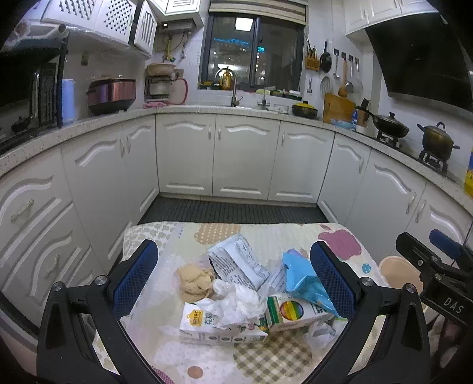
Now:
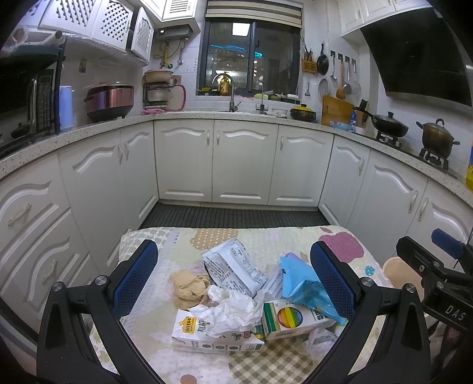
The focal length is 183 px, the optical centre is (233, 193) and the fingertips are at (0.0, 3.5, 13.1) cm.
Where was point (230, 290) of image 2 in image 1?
[235, 284]
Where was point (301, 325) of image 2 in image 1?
[302, 317]
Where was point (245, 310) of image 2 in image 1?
[251, 303]
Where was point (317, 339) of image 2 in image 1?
[316, 332]
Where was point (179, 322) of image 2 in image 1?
[187, 315]
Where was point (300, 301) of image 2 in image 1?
[301, 295]
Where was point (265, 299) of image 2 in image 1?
[268, 293]
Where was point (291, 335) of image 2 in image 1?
[292, 327]
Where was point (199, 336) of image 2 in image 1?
[206, 328]
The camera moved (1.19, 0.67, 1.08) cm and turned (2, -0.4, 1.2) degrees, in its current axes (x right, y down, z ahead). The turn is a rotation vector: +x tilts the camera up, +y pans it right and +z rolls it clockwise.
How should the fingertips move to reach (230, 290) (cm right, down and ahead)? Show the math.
In image 1: (235, 284)
Lens distortion: too large to triangulate
Depth ≈ 21.4 cm
Right of the camera ≈ -0.5 cm
Down from the camera ≈ 12.6 cm
Offset = (right, down, depth) - fingertips = (-0.5, 12.6, 21.4) - (0.0, 3.5, 13.1) = (-0.5, 9.1, 8.3) cm
Between the fingers? no
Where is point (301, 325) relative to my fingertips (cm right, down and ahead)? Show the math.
In image 1: (302, 317)
Lens distortion: too large to triangulate
Depth ≈ 16.9 cm
Right of the camera ≈ 8.3 cm
Down from the camera ≈ 16.1 cm
Offset = (right, down, depth) - fingertips = (8.3, 16.1, 16.9) - (0.0, 3.5, 13.1) = (8.3, 12.6, 3.8) cm
Between the fingers? no
